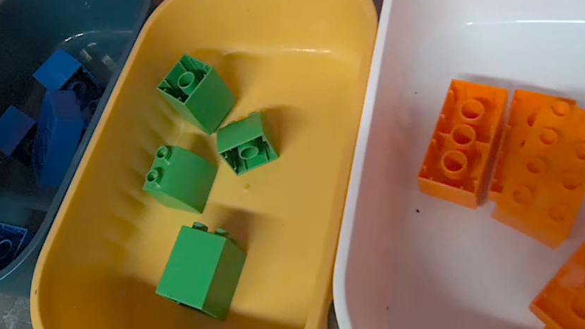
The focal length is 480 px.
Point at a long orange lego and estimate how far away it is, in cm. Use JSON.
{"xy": [462, 146], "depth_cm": 26.1}
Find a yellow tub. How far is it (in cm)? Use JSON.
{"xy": [284, 29], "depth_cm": 34.7}
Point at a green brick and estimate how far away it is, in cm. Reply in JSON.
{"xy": [200, 278], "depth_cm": 26.2}
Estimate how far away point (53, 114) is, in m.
0.352
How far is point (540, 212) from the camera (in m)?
0.226
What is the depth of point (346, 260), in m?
0.211
